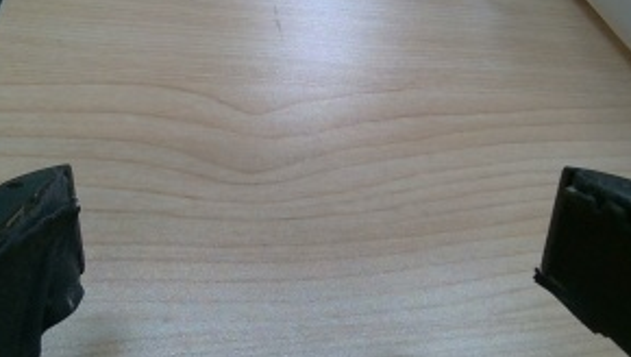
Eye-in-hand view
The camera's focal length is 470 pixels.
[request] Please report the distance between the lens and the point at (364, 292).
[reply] 12.7 cm
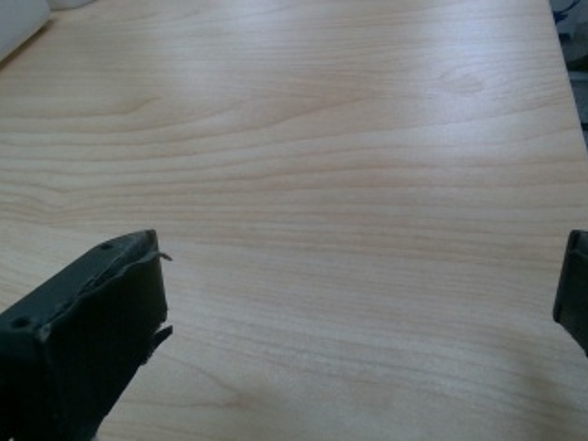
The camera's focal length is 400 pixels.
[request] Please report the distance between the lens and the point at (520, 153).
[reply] 14.1 cm
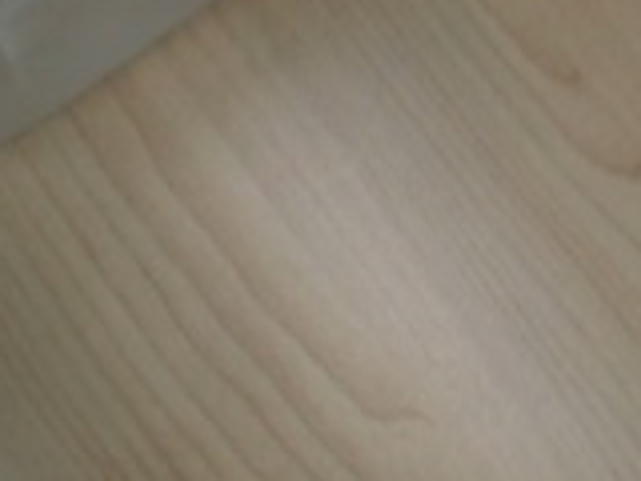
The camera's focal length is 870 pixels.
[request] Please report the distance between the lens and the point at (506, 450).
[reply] 24.4 cm
